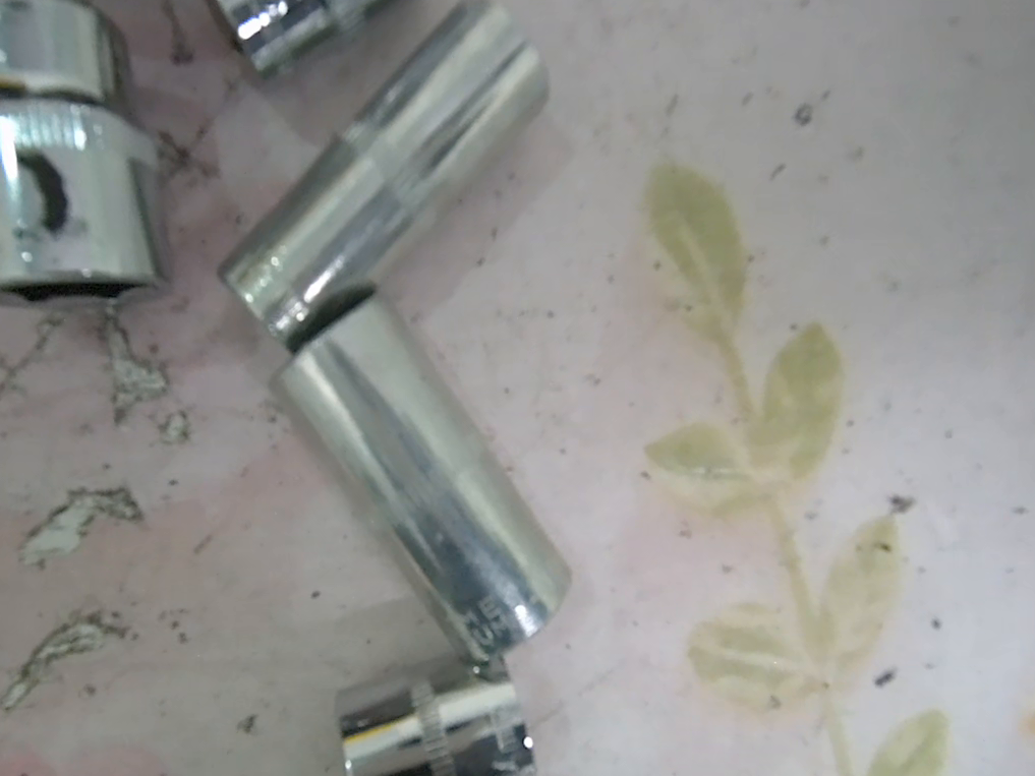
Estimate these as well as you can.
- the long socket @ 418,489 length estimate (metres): 0.047
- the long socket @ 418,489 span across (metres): 0.018
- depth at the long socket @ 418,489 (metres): 0.089
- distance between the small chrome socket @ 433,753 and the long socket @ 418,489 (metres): 0.034
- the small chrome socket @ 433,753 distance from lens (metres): 0.093
